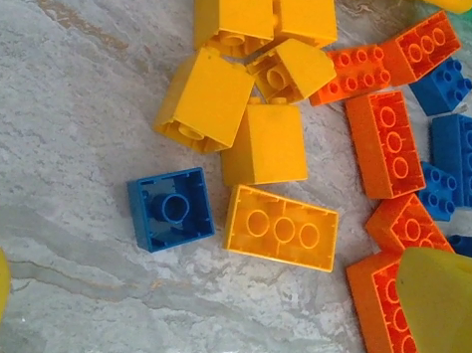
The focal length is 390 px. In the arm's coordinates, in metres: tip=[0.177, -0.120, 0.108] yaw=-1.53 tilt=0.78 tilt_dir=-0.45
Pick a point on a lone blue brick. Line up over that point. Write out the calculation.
Lone blue brick: pixel (170, 209)
Going straight down, the gripper lands at: (112, 240)
Error right in the picture ≈ 0.024 m
Error up in the picture ≈ 0.014 m
Picture right, in the arm's axes = (cos(yaw), sin(yaw)) = (cos(-1.53), sin(-1.53)) = (0.041, -0.999)
Picture up, in the arm's axes = (-sin(yaw), cos(yaw)) = (0.999, 0.041)
Move = error right × picture right + error up × picture up = 0.024 × (0.041, -0.999) + 0.014 × (0.999, 0.041) = (0.015, -0.023) m
Target = tip + move = (0.177, -0.120) + (0.015, -0.023) = (0.192, -0.143) m
Length of the move = √(0.015² + (-0.023)²) = 0.027 m
Lined up already (within 0.02 m)? 0.027 ≥ 0.02, so no
